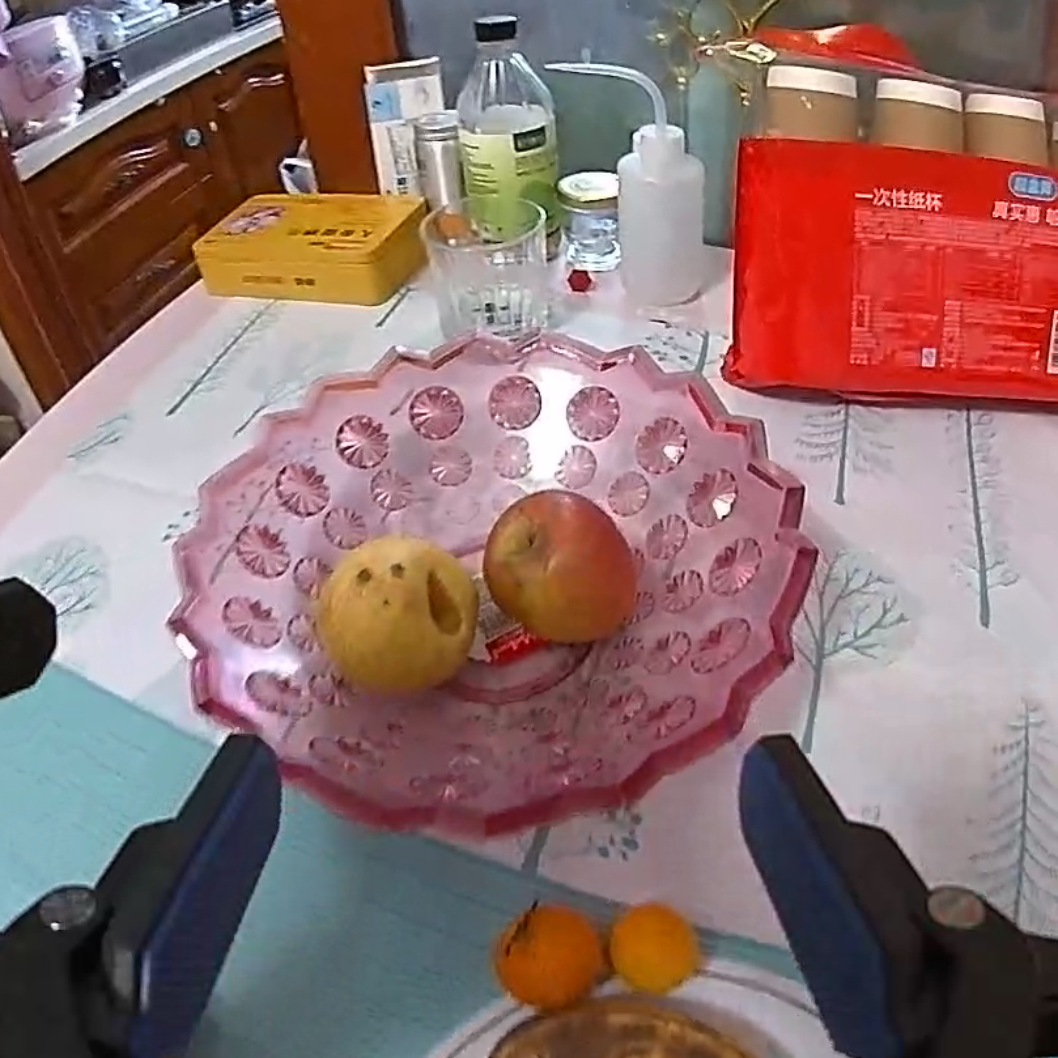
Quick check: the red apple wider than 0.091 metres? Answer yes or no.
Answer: No.
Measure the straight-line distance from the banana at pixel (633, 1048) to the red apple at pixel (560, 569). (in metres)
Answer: Measured in 3D, the distance from the banana at pixel (633, 1048) to the red apple at pixel (560, 569) is 0.193 metres.
